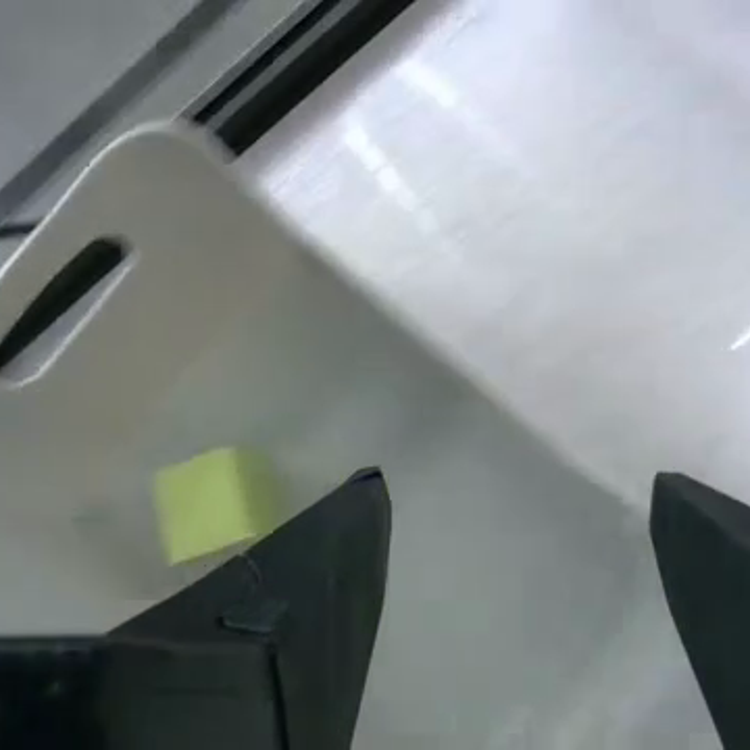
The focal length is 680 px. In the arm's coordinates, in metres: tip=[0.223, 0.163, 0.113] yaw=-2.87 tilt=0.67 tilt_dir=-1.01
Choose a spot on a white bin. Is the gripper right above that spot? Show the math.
White bin: pixel (103, 417)
Where the gripper would land: (573, 538)
Gap right in the image ≈ -0.159 m
Gap up in the image ≈ 0.042 m
Image right, in the arm's axes = (cos(yaw), sin(yaw)) = (cos(-2.87), sin(-2.87)) = (-0.963, -0.268)
Image up, in the arm's axes = (-sin(yaw), cos(yaw)) = (0.268, -0.963)
Move = gap right · image right + gap up · image up = -0.159 · (-0.963, -0.268) + 0.042 · (0.268, -0.963) = (0.164, 0.002) m
Goal = tip + move = (0.223, 0.163) + (0.164, 0.002) = (0.387, 0.165) m
Length of the move = √(0.164² + 0.002²) = 0.164 m
Lined up (within 0.02 m)? 0.164 ≥ 0.02, so no
